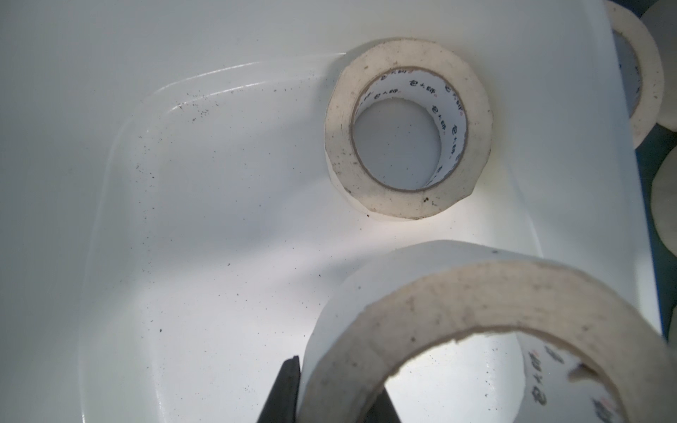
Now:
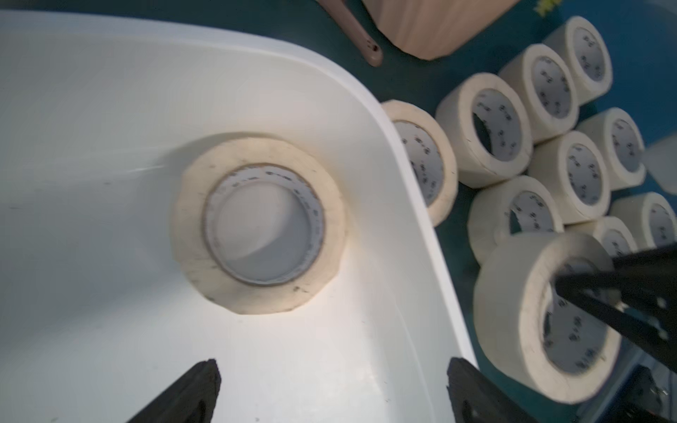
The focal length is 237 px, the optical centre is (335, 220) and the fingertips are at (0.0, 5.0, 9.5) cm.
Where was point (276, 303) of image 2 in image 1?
[405, 209]
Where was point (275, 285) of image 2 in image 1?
[407, 192]
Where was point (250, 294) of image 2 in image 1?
[383, 194]
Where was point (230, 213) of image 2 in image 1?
[365, 127]
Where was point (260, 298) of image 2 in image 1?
[390, 200]
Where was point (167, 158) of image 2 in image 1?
[325, 66]
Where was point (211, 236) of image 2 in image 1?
[354, 137]
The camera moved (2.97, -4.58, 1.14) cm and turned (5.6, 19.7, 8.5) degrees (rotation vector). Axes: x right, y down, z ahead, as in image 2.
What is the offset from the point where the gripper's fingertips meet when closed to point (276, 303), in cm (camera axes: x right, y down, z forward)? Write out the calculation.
Same point in image 1: (405, 209)
Lens distortion: small, but non-square pixels can throw off triangulation
Depth by eye ≈ 15.8 cm
Right of the camera ≈ -3.9 cm
Down from the camera ≈ 5.2 cm
From the fingertips = (right, down, depth) − fingertips = (-3.9, 5.2, 15.8) − (0.0, 5.0, 9.5) = (-3.9, 0.2, 6.3) cm
Between the fingers? no
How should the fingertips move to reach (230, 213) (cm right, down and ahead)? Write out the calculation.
Same point in image 1: (365, 127)
Lens distortion: small, but non-square pixels can throw off triangulation
Depth by eye ≈ 18.4 cm
Right of the camera = (x − centre x) × depth ÷ focal length = (230 − 335) × 18.4 ÷ 237 = -8.2 cm
Down from the camera = (y − centre y) × depth ÷ focal length = (213 − 220) × 18.4 ÷ 237 = -0.5 cm
From the fingertips = (right, down, depth) − fingertips = (-8.2, -0.5, 18.4) − (0.0, 5.0, 9.5) = (-8.2, -5.5, 8.9) cm
Between the fingers? no
